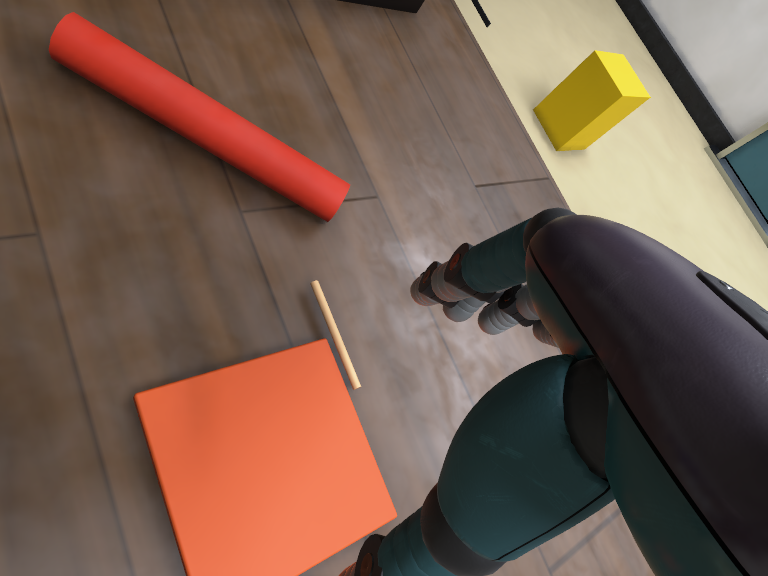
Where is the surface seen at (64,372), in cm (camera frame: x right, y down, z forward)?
(-17.8, 4.7, 29.0)

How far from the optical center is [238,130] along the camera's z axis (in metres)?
0.38

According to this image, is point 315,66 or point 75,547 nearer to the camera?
point 75,547

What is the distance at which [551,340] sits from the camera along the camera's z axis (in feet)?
0.68

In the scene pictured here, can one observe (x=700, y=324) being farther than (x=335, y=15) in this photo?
No

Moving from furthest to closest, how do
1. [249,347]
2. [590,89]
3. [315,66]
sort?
[590,89] > [315,66] > [249,347]

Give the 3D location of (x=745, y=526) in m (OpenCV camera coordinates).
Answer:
(0.044, 0.029, 0.063)

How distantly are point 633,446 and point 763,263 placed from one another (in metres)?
3.38

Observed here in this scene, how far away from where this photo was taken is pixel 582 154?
2.32 metres

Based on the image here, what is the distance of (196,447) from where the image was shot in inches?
11.80

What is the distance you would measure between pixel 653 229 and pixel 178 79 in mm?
2407

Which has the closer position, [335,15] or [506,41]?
[335,15]

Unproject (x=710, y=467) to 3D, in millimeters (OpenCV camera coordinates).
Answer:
(43, 24, 69)

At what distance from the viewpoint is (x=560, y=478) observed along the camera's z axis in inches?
3.64

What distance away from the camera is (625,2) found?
3360mm

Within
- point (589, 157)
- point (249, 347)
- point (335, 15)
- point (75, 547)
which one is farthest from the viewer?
point (589, 157)

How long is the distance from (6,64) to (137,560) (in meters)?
0.33

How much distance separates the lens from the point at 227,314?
0.35 meters

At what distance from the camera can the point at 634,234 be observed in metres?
0.12

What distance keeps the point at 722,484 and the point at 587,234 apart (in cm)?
6.3

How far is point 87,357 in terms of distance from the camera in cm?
29.9

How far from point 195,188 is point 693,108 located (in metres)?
3.60
